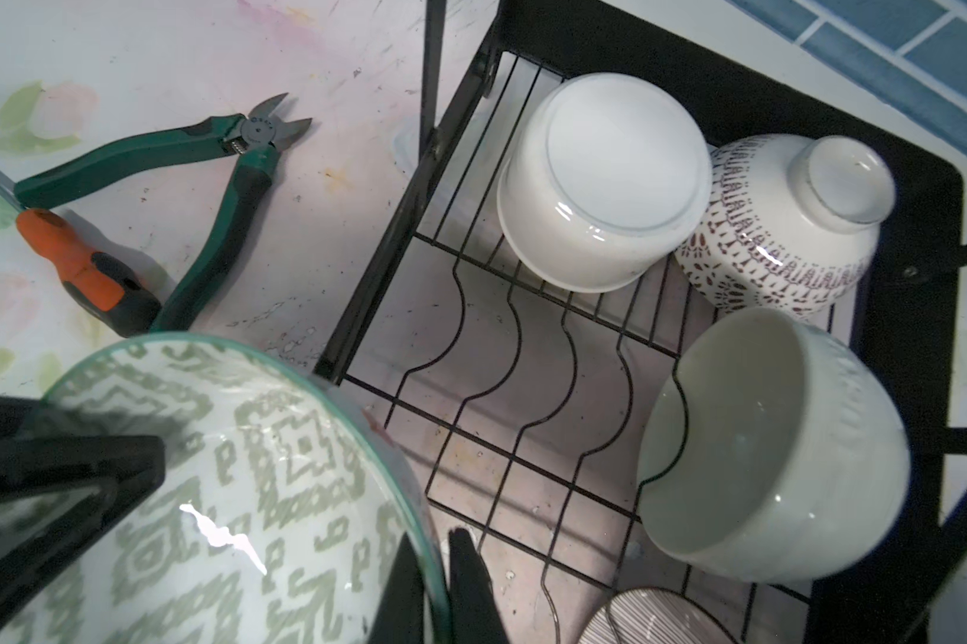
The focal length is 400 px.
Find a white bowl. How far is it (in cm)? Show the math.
Position in the image: (605, 178)
Edge pixels: (537, 107), (663, 256)
Apparent span = √((663 - 537)² + (256 - 107)²) = 195 px
True span ≈ 9.6 cm
Distance from the camera = focal length · true span / apparent span = 400 · 9.6 / 195 = 19.7 cm
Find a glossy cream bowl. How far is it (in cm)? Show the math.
Position in the image: (782, 493)
Edge pixels: (747, 581), (820, 330)
Apparent span = √((820 - 747)² + (581 - 330)²) = 261 px
True span ≈ 9.3 cm
Distance from the camera = focal length · true span / apparent span = 400 · 9.3 / 261 = 14.3 cm
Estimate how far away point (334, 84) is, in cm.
29.3
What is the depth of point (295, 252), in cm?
26.0
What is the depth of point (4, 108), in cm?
27.0
